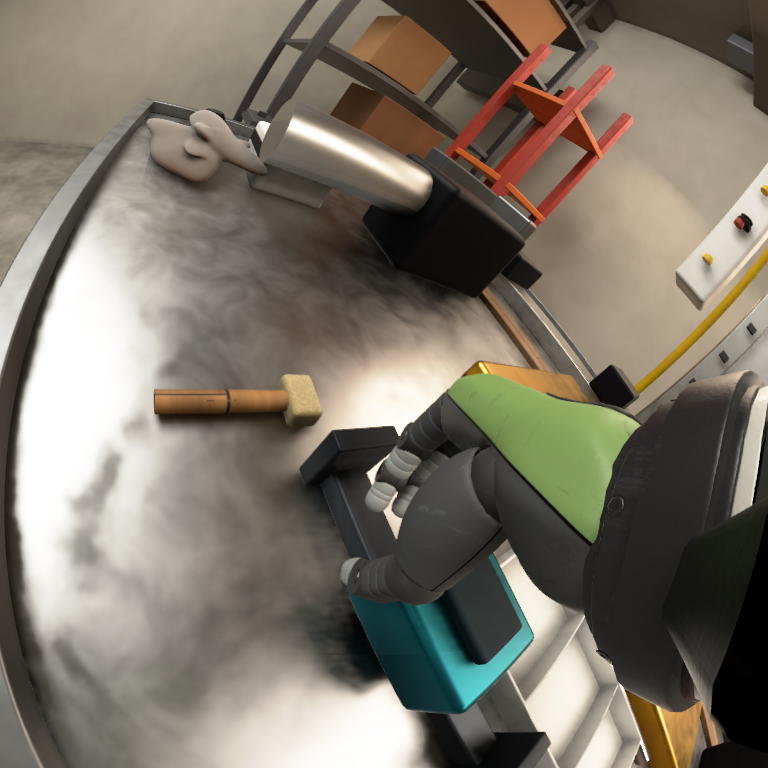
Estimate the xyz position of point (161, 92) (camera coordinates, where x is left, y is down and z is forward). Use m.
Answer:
(1.745, -2.286, 1.598)

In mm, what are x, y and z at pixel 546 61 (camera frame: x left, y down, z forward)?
(-1330, -2640, 1706)

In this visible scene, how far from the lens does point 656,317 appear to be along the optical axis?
4.757ft

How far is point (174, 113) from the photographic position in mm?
526

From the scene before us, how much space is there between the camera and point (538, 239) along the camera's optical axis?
6.499 feet

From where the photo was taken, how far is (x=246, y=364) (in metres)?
0.26

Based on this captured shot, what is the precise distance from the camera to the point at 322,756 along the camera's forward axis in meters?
0.10

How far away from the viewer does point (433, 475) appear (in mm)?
96

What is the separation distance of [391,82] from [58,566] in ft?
5.86

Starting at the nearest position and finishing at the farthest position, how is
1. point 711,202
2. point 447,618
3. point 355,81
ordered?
point 447,618
point 711,202
point 355,81

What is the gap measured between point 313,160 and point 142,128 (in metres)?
0.43

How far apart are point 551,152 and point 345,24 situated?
78.41 inches

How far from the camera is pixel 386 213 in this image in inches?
22.82

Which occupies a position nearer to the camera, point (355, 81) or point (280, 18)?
point (280, 18)

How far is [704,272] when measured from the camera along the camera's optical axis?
684mm

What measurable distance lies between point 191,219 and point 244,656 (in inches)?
16.71

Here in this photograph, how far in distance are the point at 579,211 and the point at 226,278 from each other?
223.6 centimetres

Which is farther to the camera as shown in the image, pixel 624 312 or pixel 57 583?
pixel 624 312

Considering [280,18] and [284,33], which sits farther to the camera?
[280,18]

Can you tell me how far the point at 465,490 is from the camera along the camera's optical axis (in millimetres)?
84

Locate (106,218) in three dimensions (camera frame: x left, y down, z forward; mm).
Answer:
(293, -175, 250)

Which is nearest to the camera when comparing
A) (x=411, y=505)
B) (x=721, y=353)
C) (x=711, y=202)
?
(x=411, y=505)

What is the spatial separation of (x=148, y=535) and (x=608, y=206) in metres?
2.40
